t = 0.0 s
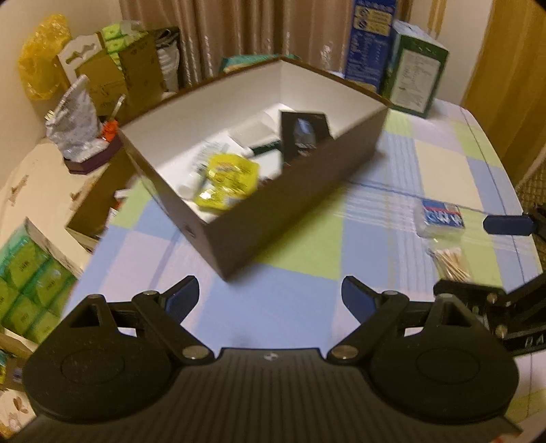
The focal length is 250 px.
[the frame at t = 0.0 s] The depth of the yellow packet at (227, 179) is 367 mm.
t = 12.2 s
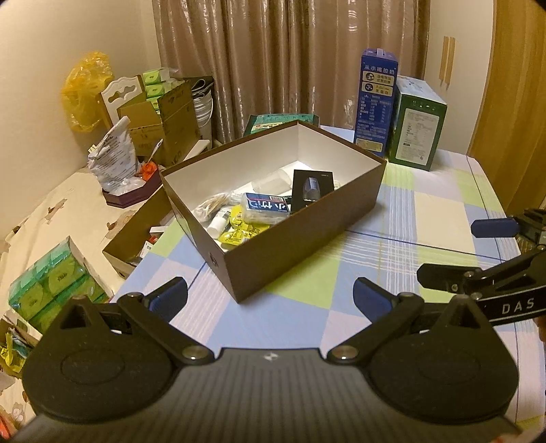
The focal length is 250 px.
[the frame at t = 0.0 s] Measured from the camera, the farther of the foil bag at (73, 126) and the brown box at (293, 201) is the foil bag.
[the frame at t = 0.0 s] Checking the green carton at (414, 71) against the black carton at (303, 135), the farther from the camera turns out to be the green carton.
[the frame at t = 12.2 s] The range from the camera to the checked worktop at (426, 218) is 493 mm.
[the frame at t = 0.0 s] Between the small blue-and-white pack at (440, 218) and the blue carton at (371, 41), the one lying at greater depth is the blue carton.
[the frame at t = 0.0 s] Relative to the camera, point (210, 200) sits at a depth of 351 mm.
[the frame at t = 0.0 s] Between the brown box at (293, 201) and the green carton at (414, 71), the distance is 458 mm.
